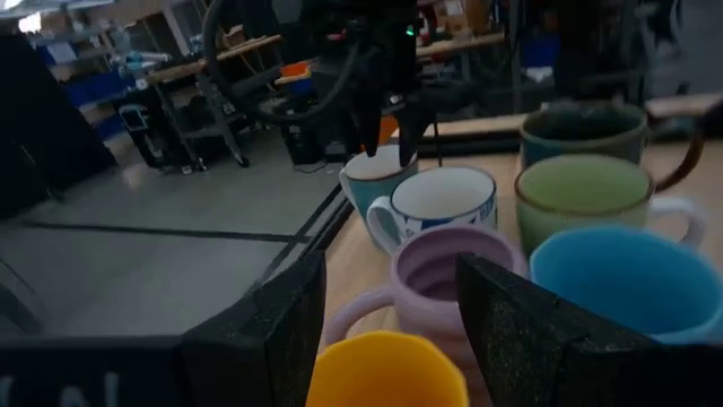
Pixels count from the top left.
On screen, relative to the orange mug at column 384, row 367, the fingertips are higher.
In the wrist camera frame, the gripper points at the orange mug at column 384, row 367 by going down.
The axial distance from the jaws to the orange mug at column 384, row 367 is 6.4 cm.
